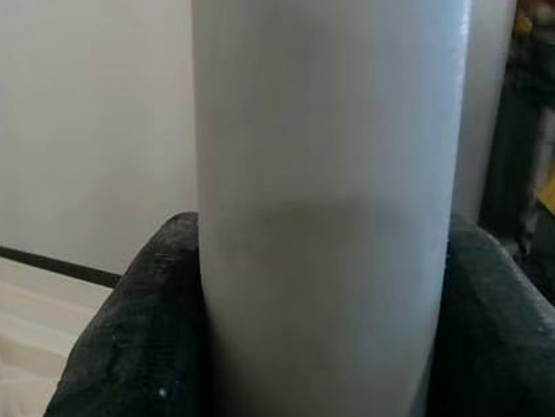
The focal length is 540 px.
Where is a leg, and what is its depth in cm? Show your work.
Pixel: (327, 182)
Edges: (198, 167), (454, 167)
Span in the image = 454 - 198 = 256 px
Real span: about 3.0 cm
Distance = focal length * real span / span in the image = 540 * 3.0 / 256 = 6.3 cm
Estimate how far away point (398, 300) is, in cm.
6.1
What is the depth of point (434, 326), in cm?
6.6
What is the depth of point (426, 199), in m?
0.06
